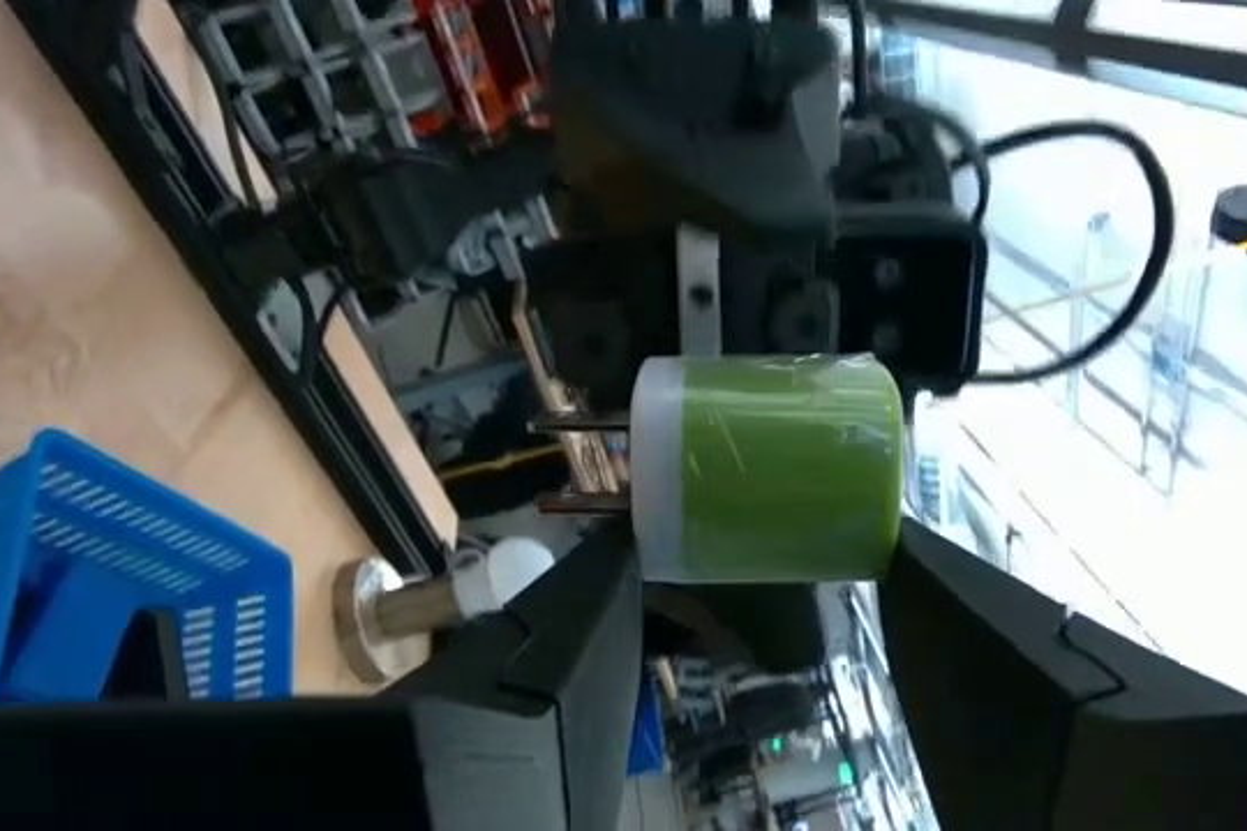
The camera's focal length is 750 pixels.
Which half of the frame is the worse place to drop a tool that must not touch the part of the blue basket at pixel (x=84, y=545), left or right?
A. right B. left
B.
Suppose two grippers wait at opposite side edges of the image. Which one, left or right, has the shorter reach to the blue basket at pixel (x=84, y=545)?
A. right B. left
B.
